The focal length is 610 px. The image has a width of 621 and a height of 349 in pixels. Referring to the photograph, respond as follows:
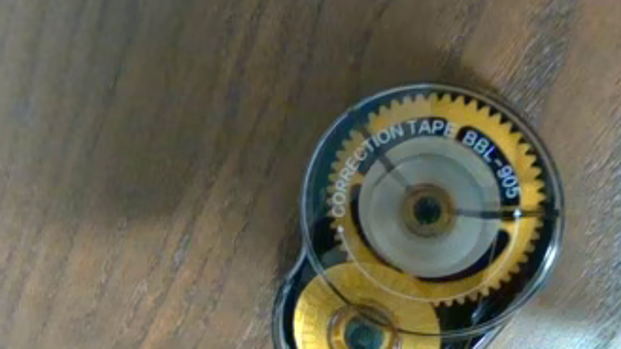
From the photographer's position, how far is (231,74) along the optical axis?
129mm

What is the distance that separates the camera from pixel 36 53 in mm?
143

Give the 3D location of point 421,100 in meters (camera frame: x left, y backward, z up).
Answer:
(-0.020, -0.109, 0.013)

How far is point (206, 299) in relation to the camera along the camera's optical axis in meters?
0.139

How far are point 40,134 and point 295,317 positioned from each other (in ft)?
0.246

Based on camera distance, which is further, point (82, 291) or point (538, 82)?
point (82, 291)

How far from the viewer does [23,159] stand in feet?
0.486

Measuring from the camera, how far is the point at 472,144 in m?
0.106

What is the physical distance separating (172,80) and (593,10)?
85 millimetres

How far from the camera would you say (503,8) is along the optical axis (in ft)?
0.367

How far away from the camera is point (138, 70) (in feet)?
0.445

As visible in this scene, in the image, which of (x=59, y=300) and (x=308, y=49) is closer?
(x=308, y=49)

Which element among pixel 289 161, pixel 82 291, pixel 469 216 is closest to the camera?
pixel 469 216

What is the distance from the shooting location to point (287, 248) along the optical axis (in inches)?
5.17

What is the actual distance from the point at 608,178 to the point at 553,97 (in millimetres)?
18

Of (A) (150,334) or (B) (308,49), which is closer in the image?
(B) (308,49)

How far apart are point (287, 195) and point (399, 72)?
0.113ft

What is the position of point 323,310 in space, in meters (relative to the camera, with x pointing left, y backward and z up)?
(-0.003, -0.118, -0.026)

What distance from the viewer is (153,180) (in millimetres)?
139

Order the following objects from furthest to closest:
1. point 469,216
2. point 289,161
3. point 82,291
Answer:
point 82,291 > point 289,161 > point 469,216

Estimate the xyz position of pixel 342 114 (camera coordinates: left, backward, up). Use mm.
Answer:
(-6, -114, 11)

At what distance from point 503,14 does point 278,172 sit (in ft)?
0.178

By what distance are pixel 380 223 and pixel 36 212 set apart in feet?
0.285
